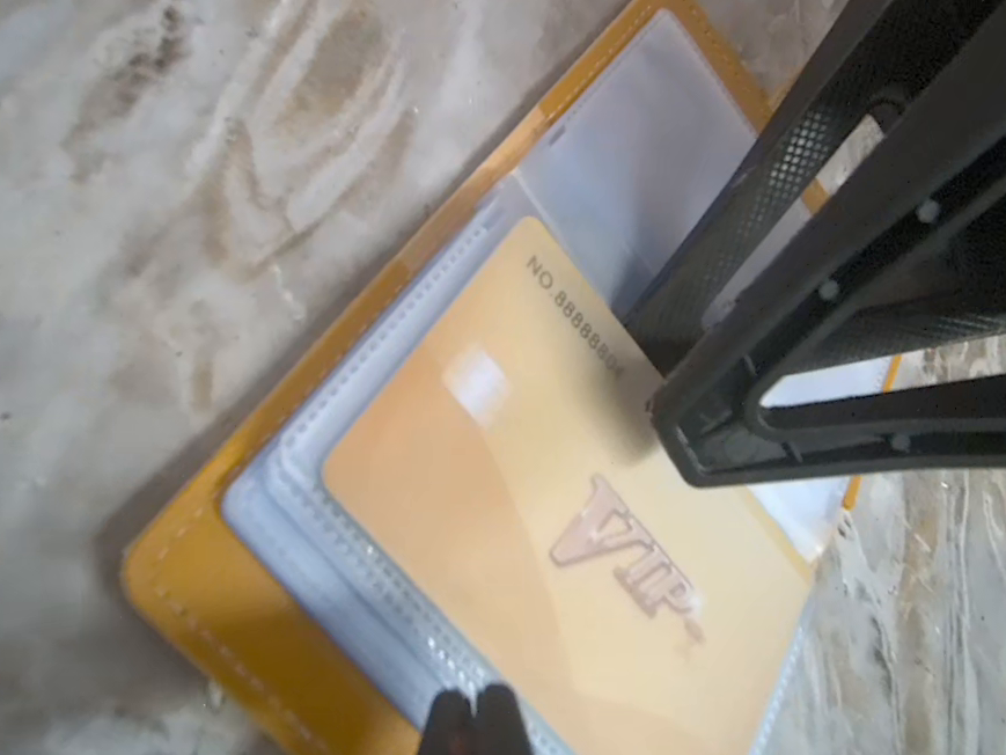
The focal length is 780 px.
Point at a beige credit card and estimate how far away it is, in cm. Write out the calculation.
Location: (628, 585)
Opposite edges: (422, 344), (766, 710)
Apparent size = sqrt((766 - 422)**2 + (710 - 344)**2) = 502 px
True size ~ 8.5 cm
Depth = focal length * true size / apparent size = 780 * 8.5 / 502 = 13.2 cm
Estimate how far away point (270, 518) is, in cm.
10.3
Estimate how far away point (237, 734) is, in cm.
10.1
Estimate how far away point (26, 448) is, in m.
0.10
